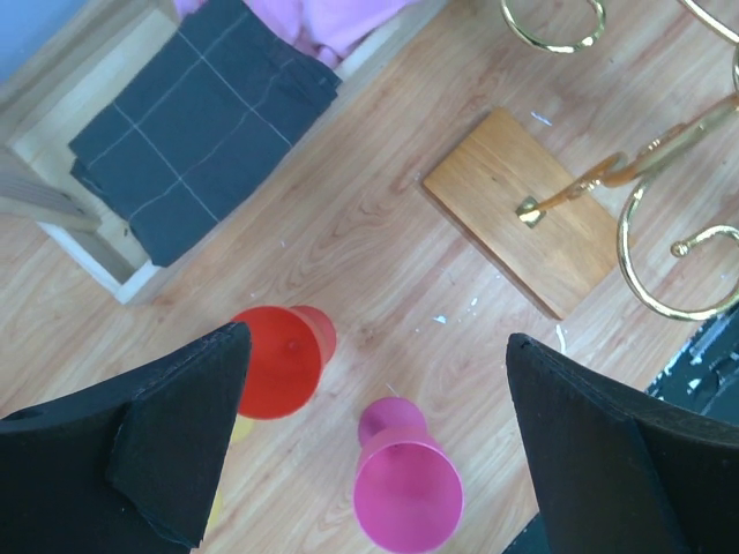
Query: How far is pixel (363,381) from where the picture was taken? Round it. Write numbers in words.
Result: fifty centimetres
Query: Pixel (80,191) is how far from the camera? Round it. Write numbers in words.
Result: forty-eight centimetres
Query: How far away does pixel (89,533) sit from the point where this was shot? Round it. Write numbers in words.
Result: seven centimetres
Query: camera distance: pixel (544,410) less than pixel (97,290)? (Y/N)
Result: Y
